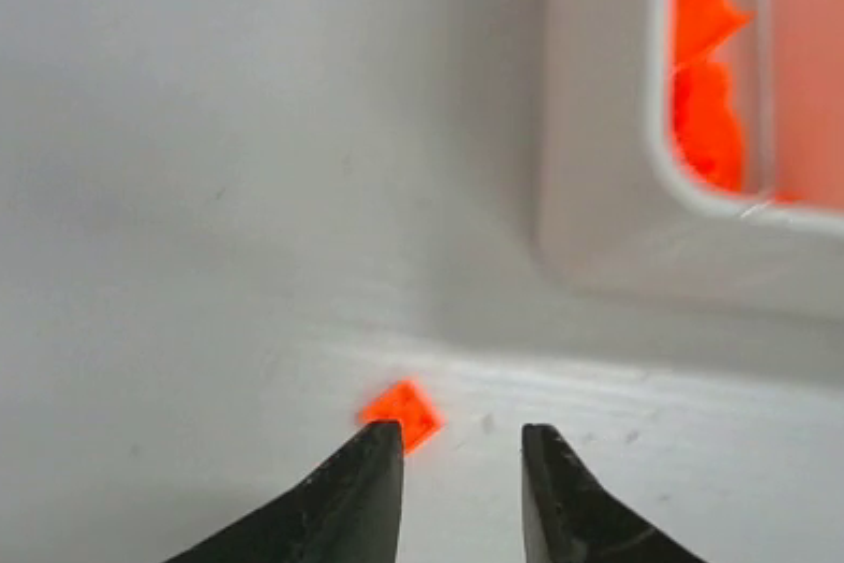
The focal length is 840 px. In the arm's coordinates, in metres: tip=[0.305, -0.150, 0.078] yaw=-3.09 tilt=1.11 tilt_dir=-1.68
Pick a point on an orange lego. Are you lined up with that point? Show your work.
Orange lego: pixel (402, 402)
Spot straight below the gripper: (394, 466)
Error right in the picture ≈ 0.002 m
Error up in the picture ≈ 0.017 m
Picture right, in the arm's axes = (cos(yaw), sin(yaw)) = (cos(-3.09), sin(-3.09)) = (-0.999, -0.052)
Picture up, in the arm's axes = (-sin(yaw), cos(yaw)) = (0.052, -0.999)
Move = error right × picture right + error up × picture up = 0.002 × (-0.999, -0.052) + 0.017 × (0.052, -0.999) = (-0.001, -0.017) m
Goal = tip + move = (0.305, -0.150) + (-0.001, -0.017) = (0.304, -0.167) m
Length of the move = √((-0.001)² + (-0.017)²) = 0.017 m
Lined up (within 0.02 m)? 0.017 < 0.02, so yes
